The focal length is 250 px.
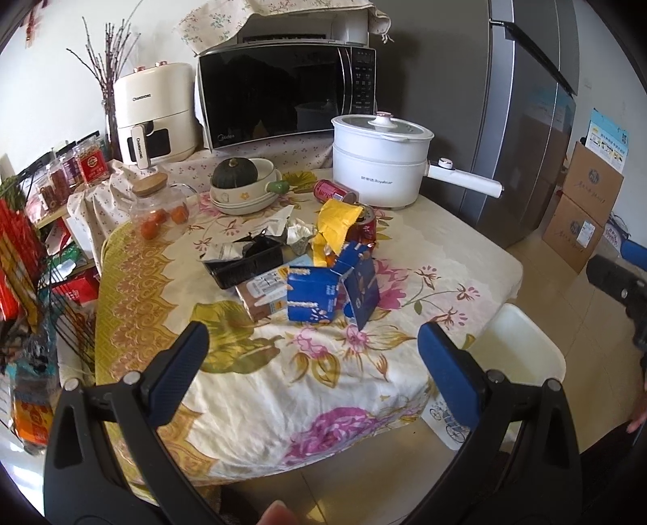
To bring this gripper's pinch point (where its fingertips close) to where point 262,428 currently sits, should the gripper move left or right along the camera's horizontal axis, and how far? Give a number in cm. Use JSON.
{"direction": "left", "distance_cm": 5.6}

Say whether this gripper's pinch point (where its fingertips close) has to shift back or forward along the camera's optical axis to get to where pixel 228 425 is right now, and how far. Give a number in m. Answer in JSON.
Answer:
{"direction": "forward", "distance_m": 0.096}

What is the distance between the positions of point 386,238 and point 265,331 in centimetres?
29.5

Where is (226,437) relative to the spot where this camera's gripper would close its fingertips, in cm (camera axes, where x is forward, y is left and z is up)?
(8.5, 9.7, -17.1)

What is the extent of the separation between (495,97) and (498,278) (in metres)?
0.418

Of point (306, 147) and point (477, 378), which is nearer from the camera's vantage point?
point (477, 378)

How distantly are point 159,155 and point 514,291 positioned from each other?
2.938ft

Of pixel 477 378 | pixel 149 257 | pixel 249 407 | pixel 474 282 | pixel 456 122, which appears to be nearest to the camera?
pixel 477 378

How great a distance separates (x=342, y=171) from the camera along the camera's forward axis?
524 millimetres

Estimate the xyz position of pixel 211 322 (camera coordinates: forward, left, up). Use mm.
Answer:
(356, 156, -102)

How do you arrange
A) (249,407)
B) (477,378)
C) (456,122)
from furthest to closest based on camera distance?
(456,122), (249,407), (477,378)

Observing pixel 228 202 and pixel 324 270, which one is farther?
pixel 228 202

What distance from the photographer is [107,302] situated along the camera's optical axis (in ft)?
1.177

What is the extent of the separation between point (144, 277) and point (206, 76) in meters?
0.432

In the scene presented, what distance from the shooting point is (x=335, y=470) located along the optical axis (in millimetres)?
417

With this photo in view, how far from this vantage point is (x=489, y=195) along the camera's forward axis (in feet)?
1.569

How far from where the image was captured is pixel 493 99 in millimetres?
375

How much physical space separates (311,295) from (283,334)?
0.281ft

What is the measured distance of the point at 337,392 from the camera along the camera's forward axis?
10.84 inches

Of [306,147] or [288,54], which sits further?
[306,147]

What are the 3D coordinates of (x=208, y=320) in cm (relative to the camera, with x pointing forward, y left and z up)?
(35.8, 16.1, -10.0)

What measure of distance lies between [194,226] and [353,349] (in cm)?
42.5

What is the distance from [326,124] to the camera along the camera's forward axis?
587 mm

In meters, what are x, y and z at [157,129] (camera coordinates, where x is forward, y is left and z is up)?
(0.475, 0.386, 0.319)

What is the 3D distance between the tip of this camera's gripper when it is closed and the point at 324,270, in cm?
16.9

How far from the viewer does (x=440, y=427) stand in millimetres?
429

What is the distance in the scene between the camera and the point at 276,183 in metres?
0.492
